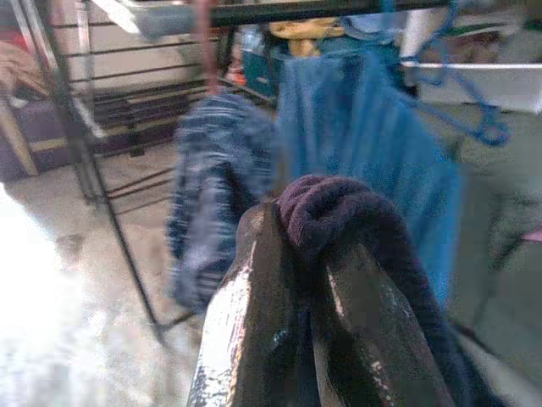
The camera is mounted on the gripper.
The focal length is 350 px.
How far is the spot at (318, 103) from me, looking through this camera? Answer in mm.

512mm.

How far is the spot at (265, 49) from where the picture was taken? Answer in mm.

1086mm.

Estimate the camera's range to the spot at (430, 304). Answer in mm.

91mm.

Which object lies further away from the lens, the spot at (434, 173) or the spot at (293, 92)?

The spot at (293, 92).

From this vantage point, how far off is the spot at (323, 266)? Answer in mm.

66mm.

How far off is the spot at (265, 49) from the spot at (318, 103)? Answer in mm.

672mm.

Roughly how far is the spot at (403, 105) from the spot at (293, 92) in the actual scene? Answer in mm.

175mm.

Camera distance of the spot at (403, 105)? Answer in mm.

438mm.

